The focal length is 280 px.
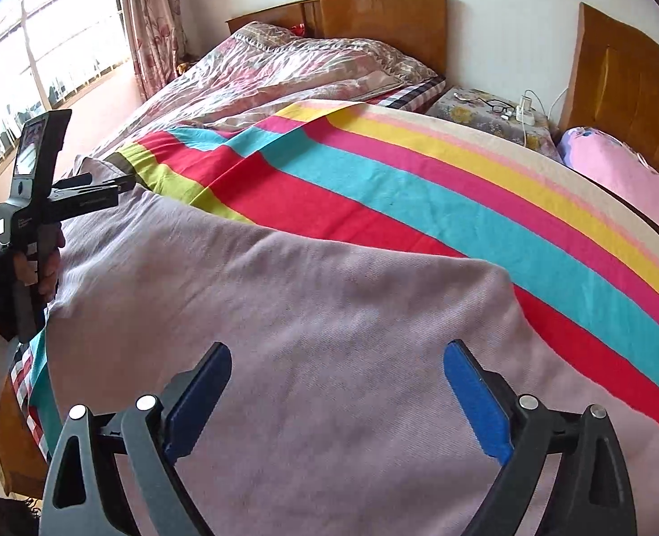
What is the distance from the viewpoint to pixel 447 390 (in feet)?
0.398

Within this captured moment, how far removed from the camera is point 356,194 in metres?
0.235

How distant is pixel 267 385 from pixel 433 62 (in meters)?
1.468

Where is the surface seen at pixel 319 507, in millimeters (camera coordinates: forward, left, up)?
(95, 6, -113)

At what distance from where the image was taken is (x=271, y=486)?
0.341 feet

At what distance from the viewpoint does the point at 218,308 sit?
0.551 ft

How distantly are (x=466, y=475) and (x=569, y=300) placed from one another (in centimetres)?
14.4

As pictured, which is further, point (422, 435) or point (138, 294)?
point (138, 294)

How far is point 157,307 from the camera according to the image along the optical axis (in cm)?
17.4

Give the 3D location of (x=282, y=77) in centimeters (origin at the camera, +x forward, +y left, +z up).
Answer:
(102.7, 22.0, 86.0)

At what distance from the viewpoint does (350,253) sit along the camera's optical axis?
0.165m

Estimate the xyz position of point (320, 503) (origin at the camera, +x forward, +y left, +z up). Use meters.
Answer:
(0.096, 0.005, -0.111)

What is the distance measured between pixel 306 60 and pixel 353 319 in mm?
1285

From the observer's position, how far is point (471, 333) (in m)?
0.134

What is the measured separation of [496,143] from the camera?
0.271 meters

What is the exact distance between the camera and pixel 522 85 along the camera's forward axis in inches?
32.97

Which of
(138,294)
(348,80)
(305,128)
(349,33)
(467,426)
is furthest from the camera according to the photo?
(349,33)

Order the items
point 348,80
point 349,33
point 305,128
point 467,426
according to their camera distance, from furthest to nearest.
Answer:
point 349,33
point 348,80
point 305,128
point 467,426

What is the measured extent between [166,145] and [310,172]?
32.9cm

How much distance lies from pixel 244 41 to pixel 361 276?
1.720m

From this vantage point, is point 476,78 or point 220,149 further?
point 476,78

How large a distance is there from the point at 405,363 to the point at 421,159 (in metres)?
0.210

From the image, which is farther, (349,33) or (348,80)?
(349,33)
